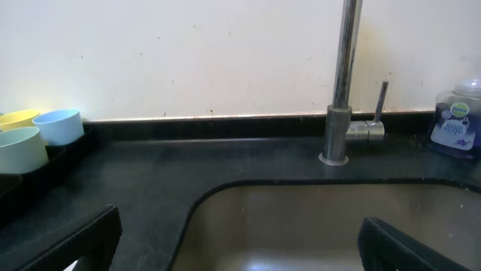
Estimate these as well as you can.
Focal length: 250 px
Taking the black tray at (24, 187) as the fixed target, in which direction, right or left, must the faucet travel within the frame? Left
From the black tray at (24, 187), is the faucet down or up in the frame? Up
